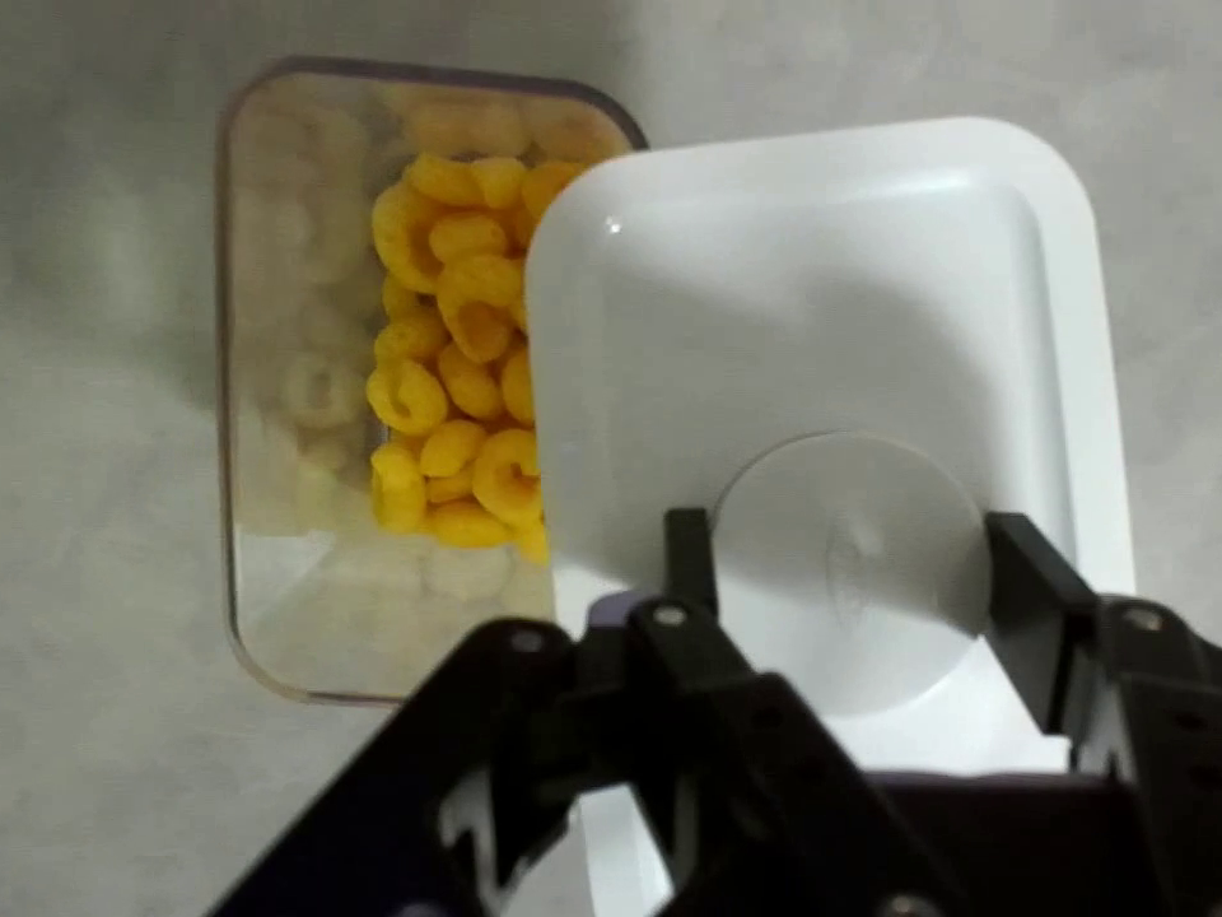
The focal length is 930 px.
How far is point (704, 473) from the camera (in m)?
0.176
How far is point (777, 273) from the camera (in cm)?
17.4
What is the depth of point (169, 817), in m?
0.415
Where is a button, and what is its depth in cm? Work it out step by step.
Pixel: (853, 581)
Edge pixels: (832, 433), (873, 717)
Size in the image = √((873 - 832)² + (717 - 433)²) = 287 px
Physical size ≈ 5.1 cm
Distance = focal length · physical size / size in the image = 930 · 5.1 / 287 = 16.5 cm
